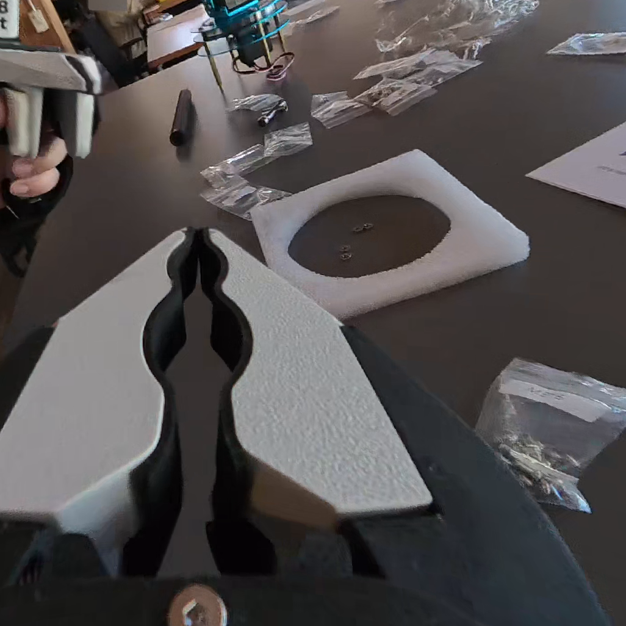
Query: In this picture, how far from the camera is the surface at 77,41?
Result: 393.8 cm
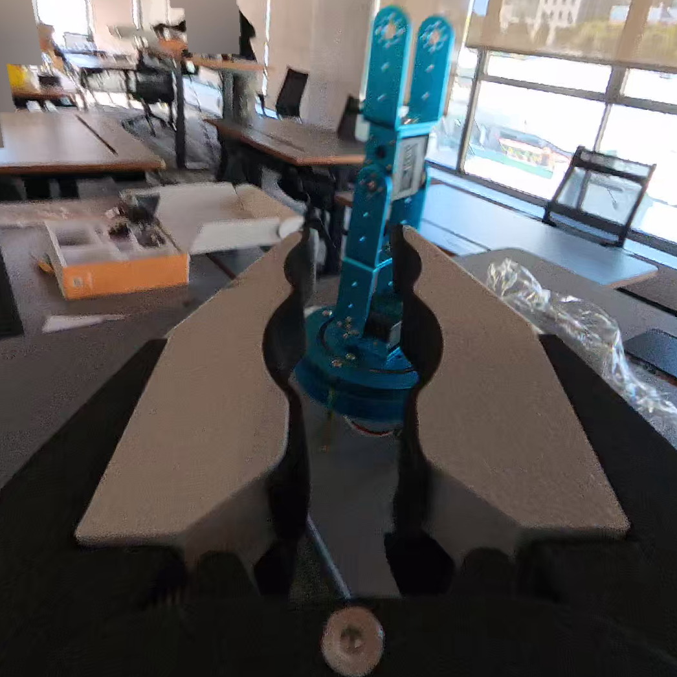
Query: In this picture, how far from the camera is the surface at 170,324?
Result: 52.5 cm
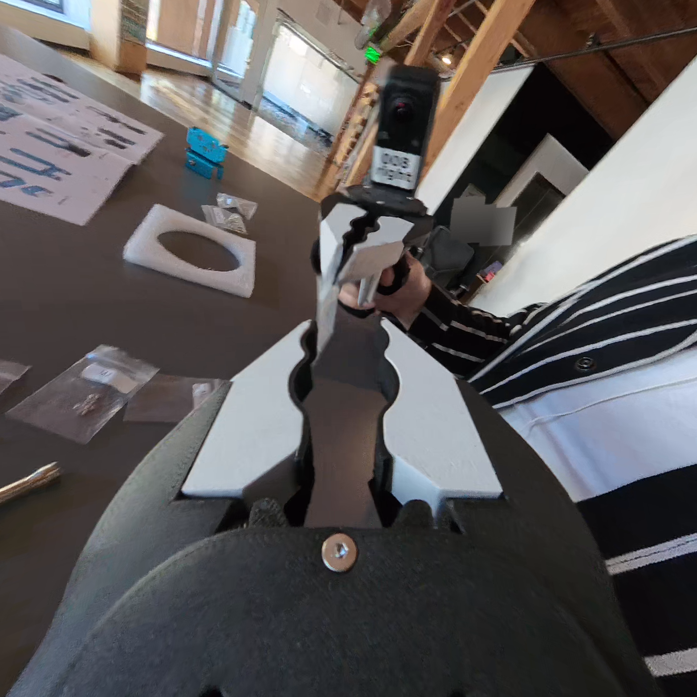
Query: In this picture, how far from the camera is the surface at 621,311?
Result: 24.6 cm
